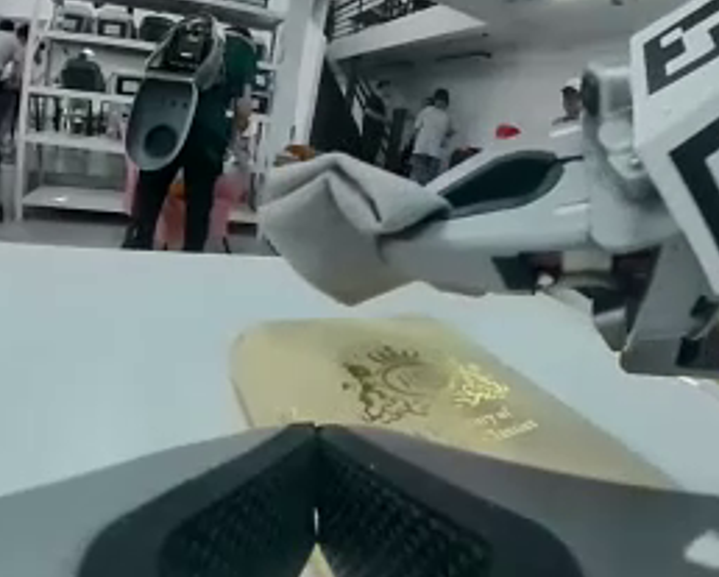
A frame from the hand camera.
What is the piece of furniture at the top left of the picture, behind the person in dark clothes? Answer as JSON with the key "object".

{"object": "white shelving unit"}

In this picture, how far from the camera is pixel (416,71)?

Roughly 5.95 m

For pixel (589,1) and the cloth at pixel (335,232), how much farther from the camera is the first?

Roughly 3.43 m

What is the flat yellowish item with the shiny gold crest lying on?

It is lying on a white table.

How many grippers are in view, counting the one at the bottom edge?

Two grippers

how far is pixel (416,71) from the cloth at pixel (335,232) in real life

Roughly 6.69 m

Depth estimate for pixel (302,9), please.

Roughly 3.38 m

